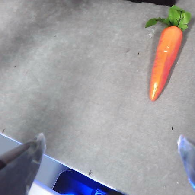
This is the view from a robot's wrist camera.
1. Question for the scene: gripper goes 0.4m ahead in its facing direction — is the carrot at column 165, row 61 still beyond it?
no
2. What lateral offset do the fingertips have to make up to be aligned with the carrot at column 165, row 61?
right 94mm
